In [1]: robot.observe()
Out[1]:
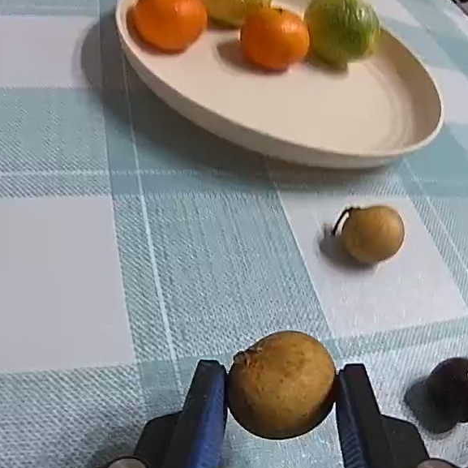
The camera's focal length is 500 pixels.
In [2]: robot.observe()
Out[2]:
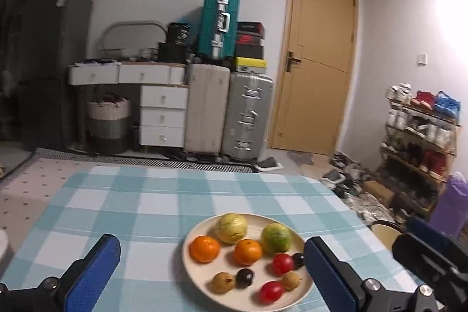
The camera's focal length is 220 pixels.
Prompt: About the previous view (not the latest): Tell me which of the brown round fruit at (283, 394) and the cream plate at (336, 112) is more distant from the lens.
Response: the cream plate

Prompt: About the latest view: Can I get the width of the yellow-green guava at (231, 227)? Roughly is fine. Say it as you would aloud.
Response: five centimetres

